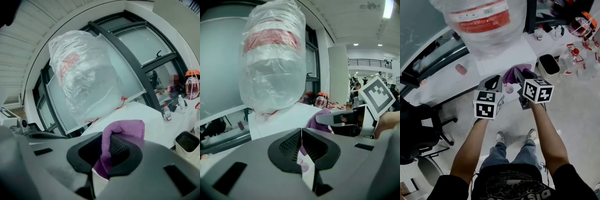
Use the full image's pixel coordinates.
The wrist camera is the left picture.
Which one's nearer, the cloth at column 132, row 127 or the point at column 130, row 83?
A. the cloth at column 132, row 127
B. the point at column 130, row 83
A.
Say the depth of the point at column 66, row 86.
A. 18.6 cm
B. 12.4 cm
A.
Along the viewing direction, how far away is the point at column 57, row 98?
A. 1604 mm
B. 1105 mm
B.
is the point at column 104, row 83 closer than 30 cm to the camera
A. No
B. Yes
B.
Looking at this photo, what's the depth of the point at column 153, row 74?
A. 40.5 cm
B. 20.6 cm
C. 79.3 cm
C.
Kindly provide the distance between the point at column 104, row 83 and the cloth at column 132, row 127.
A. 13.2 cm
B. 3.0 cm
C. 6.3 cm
A.
